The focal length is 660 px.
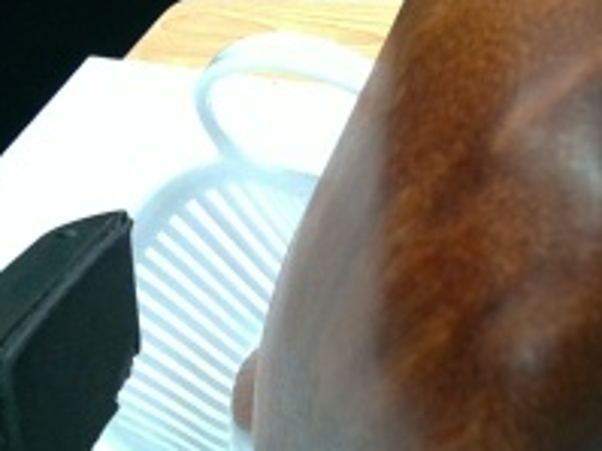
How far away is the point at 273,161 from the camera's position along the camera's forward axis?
8.34 inches

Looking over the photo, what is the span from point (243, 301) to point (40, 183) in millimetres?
257

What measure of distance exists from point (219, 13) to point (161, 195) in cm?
33.9

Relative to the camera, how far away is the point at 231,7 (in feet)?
1.71

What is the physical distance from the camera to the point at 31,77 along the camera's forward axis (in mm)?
1203

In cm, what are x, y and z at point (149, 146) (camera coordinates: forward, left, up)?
(41.5, 9.4, 4.9)

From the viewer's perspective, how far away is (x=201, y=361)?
0.766ft

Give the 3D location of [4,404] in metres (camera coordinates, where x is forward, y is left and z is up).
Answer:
(0.070, 0.031, -0.018)

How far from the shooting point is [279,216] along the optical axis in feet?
0.74

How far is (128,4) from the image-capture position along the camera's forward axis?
1.30m

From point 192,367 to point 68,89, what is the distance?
34.2 cm

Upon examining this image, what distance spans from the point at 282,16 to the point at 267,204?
0.30m

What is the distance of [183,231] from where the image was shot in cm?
22.8

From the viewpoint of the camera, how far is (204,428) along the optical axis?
22.3 cm

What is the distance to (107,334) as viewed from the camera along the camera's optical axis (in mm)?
92

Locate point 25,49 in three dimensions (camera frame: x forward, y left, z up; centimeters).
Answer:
(117.9, 48.4, 31.1)
